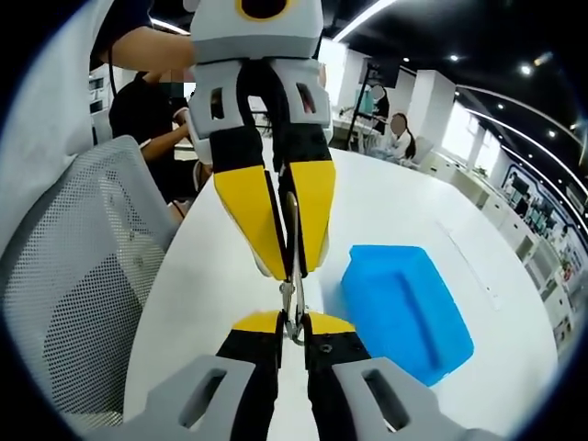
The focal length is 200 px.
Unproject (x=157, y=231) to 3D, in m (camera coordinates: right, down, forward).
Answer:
(-0.197, 0.010, 0.227)

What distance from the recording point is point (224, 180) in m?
0.07

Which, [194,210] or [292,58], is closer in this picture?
[292,58]

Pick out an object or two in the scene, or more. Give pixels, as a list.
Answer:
- tweezers [291,275]

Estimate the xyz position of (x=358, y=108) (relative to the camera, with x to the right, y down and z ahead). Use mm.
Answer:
(622, -1142, 1596)

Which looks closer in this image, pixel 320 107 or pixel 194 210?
pixel 320 107

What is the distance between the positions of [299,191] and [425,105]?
4457 millimetres

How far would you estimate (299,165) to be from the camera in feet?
0.26

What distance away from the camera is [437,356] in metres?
0.14

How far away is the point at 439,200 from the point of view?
565mm

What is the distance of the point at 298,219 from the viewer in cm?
7.7

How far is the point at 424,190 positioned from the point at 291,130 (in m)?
0.71

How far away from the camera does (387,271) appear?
24.0 cm

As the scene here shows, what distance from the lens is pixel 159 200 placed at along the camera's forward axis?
0.730 feet

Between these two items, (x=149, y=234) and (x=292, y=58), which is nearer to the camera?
(x=292, y=58)

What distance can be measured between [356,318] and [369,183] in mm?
419

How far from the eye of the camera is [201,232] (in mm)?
253
